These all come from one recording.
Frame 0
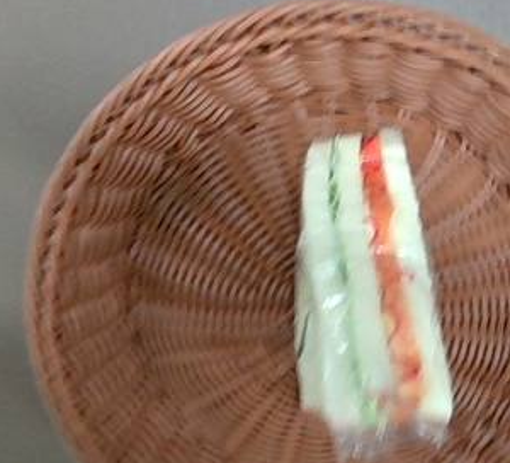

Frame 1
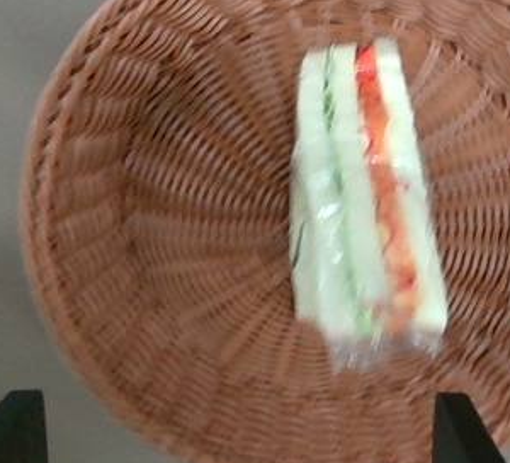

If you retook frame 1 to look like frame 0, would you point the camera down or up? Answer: Up
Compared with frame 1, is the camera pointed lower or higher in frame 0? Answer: Higher
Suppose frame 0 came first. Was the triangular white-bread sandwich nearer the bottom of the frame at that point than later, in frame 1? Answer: Yes
